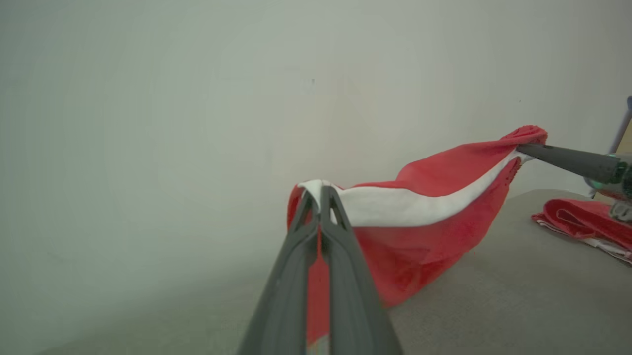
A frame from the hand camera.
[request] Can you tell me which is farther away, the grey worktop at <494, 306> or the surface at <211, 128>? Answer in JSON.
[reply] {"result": "surface at <211, 128>"}
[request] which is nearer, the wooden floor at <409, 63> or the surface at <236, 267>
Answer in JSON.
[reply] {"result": null}
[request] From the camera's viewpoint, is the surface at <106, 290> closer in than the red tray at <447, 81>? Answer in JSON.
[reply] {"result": null}
